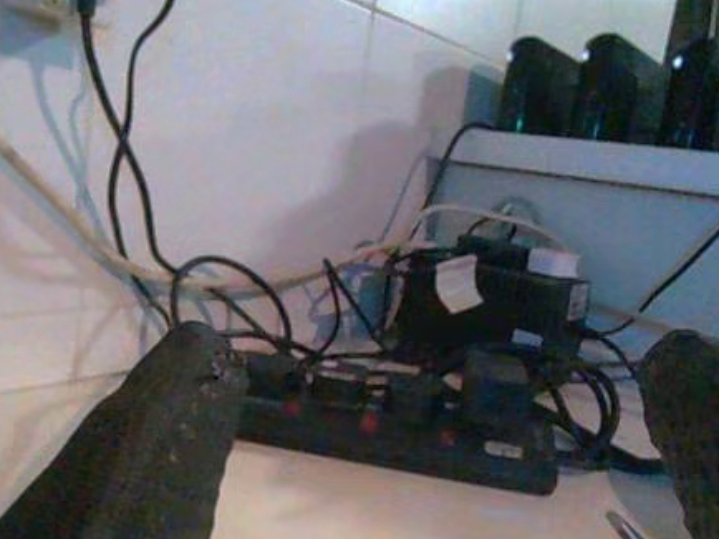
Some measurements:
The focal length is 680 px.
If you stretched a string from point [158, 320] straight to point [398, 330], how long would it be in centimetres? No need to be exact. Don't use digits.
twenty-three centimetres
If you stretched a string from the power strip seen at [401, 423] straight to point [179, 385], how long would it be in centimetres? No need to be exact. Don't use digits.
thirty-six centimetres
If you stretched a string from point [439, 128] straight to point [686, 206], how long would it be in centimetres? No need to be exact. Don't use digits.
twenty-eight centimetres
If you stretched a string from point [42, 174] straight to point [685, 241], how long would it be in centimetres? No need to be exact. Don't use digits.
fifty-two centimetres
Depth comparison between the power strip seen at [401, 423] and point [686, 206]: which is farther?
point [686, 206]
